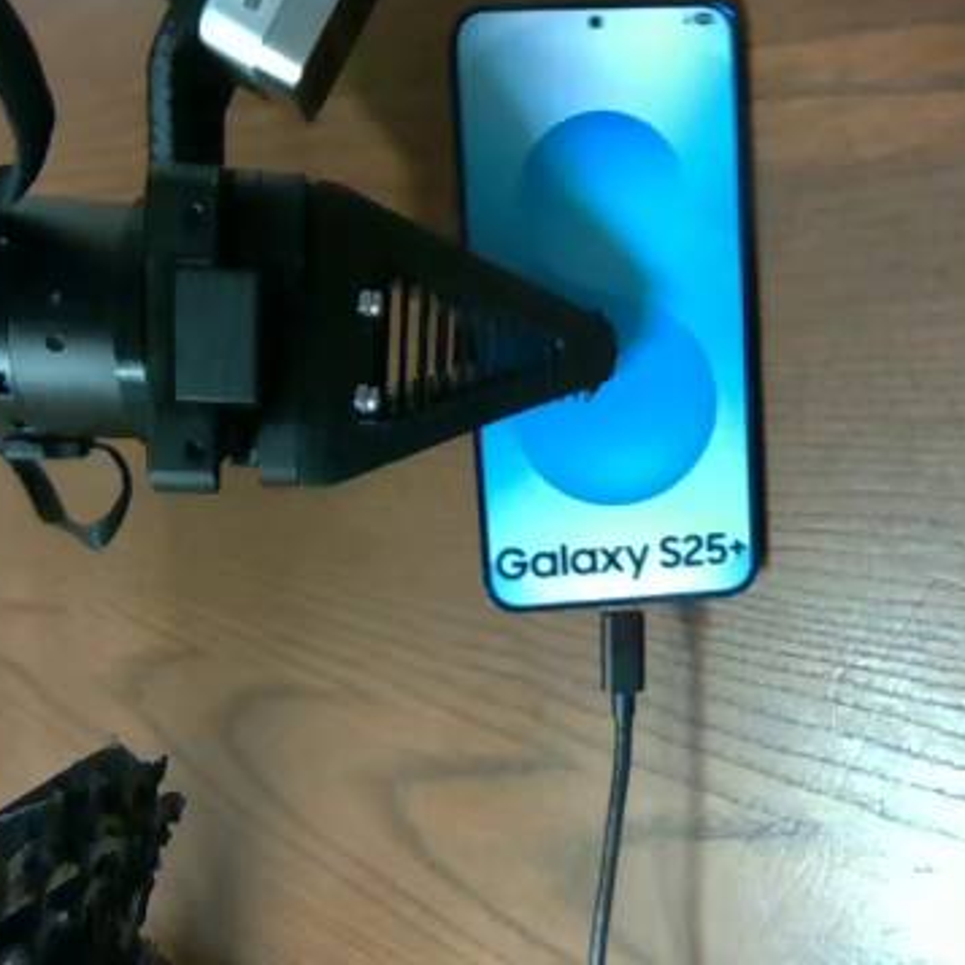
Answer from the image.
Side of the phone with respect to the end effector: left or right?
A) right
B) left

A) right

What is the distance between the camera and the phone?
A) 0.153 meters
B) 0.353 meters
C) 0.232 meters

C) 0.232 meters

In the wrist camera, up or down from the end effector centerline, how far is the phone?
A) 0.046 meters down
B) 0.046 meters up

B) 0.046 meters up

